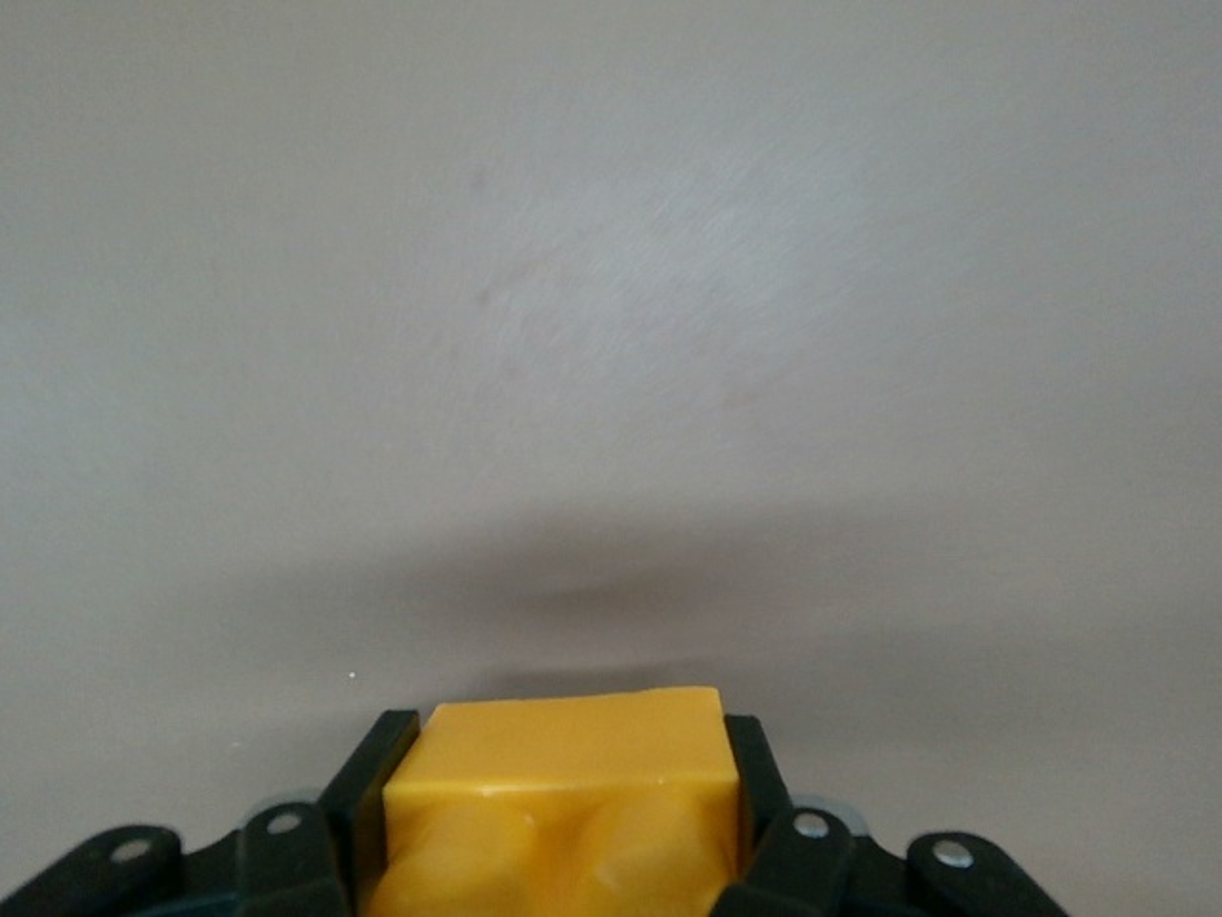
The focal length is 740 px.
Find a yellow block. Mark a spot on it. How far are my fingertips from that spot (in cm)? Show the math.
Where the fingertips would meet: pixel (570, 747), depth ≈ 16.4 cm
Yellow block: pixel (566, 807), depth ≈ 12.6 cm
Ahead = object depth - fingertip depth = 12.6 - 16.4 = -3.8 cm
Right of the fingertips ≈ 0.2 cm
Down from the fingertips ≈ -0.4 cm
Total distance = √(ahead² + right² + down²) = √((-3.8)² + 0.2² + (-0.4)²) = 3.8 cm
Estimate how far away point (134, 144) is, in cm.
20.3
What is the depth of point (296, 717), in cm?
21.4
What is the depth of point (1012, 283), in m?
0.204
